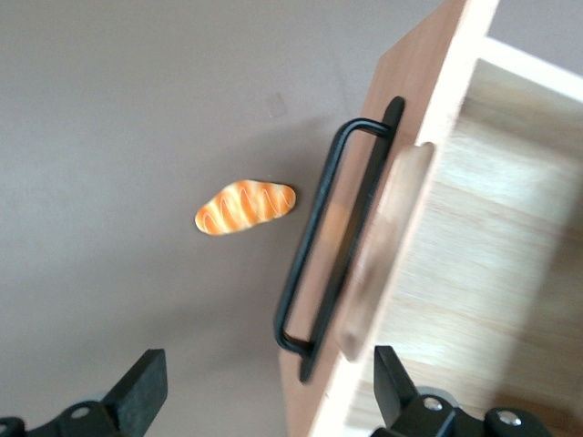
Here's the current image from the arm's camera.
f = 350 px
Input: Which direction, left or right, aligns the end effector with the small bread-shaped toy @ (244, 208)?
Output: For the small bread-shaped toy @ (244, 208), it's left.
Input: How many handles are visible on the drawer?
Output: One handle
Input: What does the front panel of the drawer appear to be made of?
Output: Light-coloured wood
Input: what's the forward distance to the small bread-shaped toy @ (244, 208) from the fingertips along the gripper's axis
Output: Close to 30.2 cm.
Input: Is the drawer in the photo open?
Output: Yes, the drawer is open.
